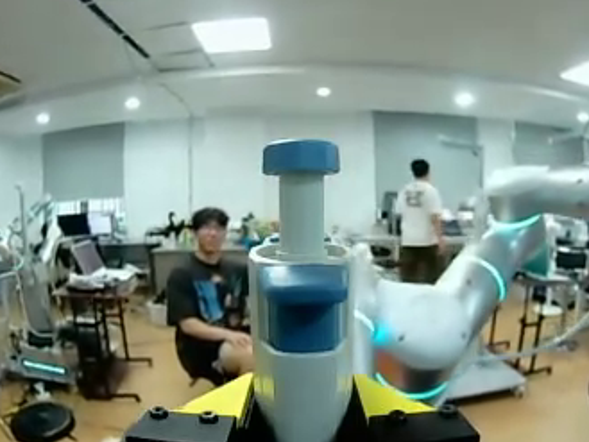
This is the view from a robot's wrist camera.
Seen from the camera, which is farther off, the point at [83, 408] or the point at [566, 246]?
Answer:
It would be the point at [566, 246].
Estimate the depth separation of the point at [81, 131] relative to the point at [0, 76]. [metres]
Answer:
By about 2.52 m.
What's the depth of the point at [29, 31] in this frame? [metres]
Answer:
2.10 m.
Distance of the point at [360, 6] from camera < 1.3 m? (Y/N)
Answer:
N
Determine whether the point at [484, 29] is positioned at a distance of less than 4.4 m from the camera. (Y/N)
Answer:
Y
